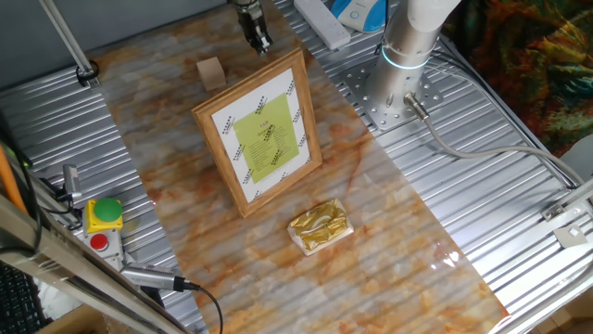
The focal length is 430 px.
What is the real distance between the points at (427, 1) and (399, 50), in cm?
16.3
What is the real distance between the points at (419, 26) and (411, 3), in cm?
7.4
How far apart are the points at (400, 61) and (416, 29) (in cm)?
11.1
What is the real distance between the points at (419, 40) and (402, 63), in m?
0.083
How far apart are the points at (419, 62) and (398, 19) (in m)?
0.141
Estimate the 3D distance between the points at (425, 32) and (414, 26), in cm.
3.6
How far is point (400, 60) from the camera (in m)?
1.060
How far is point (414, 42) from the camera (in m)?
1.000
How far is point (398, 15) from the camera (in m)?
0.975
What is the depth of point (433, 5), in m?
0.898
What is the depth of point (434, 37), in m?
1.007
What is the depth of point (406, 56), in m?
1.042
